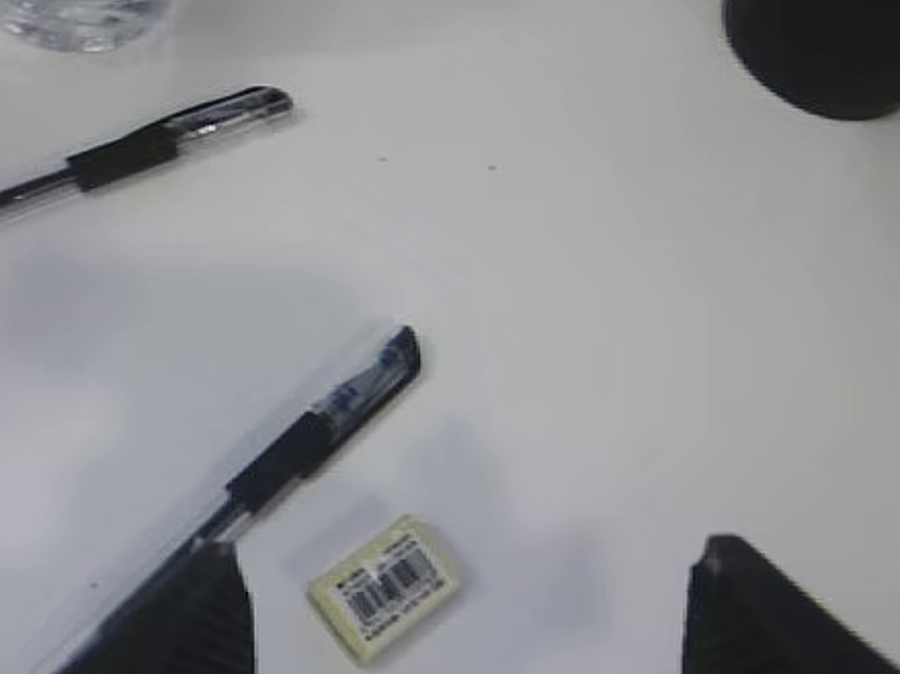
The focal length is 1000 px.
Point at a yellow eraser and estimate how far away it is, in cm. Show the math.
Position in the image: (400, 578)
Edges: (332, 629), (438, 545)
Apparent span = √((438 - 332)² + (629 - 545)²) = 135 px
Real span ≈ 3.2 cm
Depth = focal length × real span / apparent span = 1000 × 3.2 / 135 = 23.7 cm
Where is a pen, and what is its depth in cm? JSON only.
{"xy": [150, 148], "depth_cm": 29.2}
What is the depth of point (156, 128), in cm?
29.5
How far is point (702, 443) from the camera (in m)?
0.292
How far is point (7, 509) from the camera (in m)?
0.247
